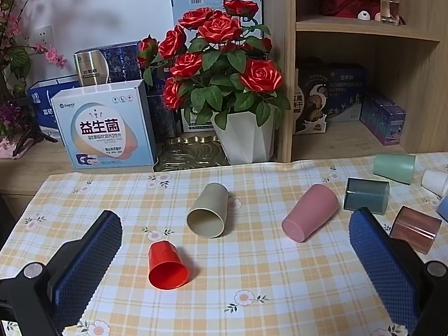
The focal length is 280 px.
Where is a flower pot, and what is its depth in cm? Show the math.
Pixel: (247, 142)
Edge pixels: (219, 140), (273, 135)
Size in the image = √((273 − 219)² + (140 − 135)²) = 54 px
Real size ≈ 13.3 cm
Depth = focal length × real size ÷ size in the image = 280 × 13.3 ÷ 54 = 69.0 cm
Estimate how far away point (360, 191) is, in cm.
52.2
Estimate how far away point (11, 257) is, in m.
0.42
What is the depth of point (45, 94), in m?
0.86
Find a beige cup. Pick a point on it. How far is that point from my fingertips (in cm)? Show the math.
Where the fingertips would meet: pixel (233, 203), depth ≈ 13.1 cm
Beige cup: pixel (208, 223), depth ≈ 53.0 cm
Forward = object depth − fingertip depth = 53.0 − 13.1 = 39.9 cm
Right of the fingertips ≈ -4.9 cm
Down from the fingertips ≈ 14.8 cm
Straight-line distance = √(forward² + right² + down²) = √(39.9² + (-4.9)² + 14.8²) = 42.8 cm
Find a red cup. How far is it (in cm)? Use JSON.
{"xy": [168, 273], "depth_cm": 42.8}
